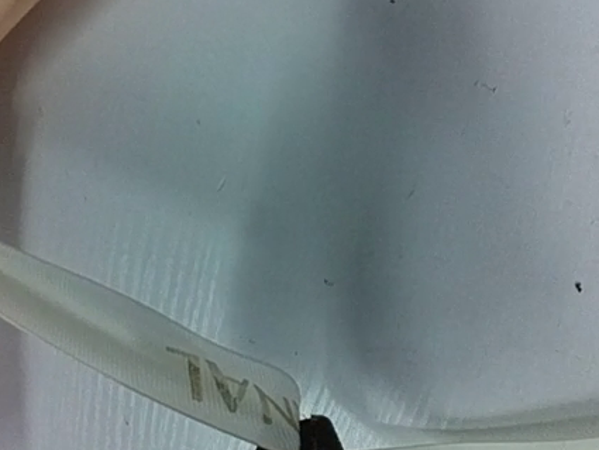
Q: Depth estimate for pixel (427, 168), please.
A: ~142 millimeters.
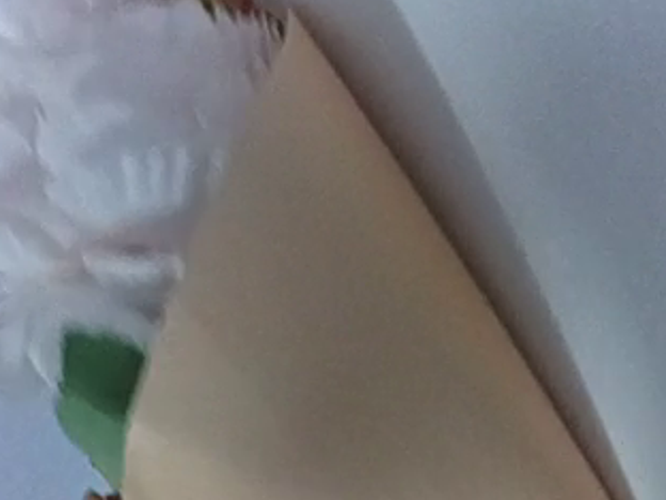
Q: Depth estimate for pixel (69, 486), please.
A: ~718 millimeters.
